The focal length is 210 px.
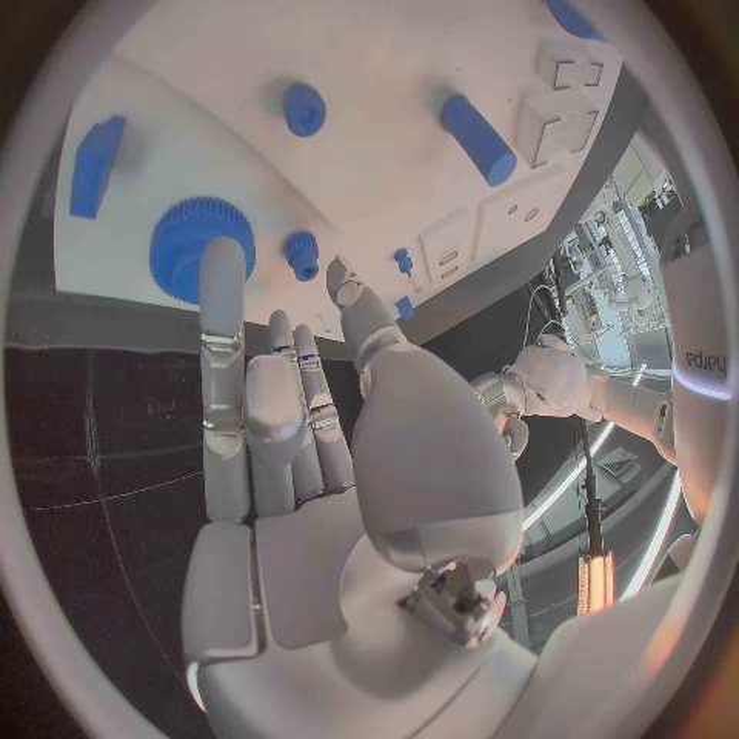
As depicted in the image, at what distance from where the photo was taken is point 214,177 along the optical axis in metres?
0.064

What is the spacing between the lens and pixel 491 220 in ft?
0.561

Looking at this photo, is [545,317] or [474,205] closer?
[474,205]

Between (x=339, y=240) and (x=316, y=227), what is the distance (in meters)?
0.024

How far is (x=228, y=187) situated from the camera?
0.237 ft

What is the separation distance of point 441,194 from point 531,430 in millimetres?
1414

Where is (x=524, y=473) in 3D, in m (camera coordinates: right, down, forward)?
(1.027, 0.530, 1.025)

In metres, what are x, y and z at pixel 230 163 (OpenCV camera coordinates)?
(-0.059, -0.073, 0.063)

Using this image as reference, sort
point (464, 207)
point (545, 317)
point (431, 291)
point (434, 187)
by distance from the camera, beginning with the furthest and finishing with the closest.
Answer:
point (545, 317)
point (431, 291)
point (464, 207)
point (434, 187)

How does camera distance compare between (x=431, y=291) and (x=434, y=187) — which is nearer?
(x=434, y=187)

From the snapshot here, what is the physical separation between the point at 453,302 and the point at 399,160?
1.216 ft

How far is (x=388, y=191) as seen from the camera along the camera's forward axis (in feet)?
0.352

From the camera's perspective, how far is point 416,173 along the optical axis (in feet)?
0.327

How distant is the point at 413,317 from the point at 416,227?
24.0 centimetres

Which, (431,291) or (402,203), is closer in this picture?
(402,203)

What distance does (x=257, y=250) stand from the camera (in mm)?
116

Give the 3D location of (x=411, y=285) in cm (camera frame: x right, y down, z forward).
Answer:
(6.5, -9.0, 26.4)

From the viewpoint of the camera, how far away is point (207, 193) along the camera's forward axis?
6.8 centimetres

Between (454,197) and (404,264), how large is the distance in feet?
0.219

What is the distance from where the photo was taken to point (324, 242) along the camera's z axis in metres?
0.137

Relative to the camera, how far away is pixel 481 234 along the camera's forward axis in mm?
190

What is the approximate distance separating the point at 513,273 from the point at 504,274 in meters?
0.047

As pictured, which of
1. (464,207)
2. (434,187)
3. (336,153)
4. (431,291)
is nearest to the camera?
(336,153)
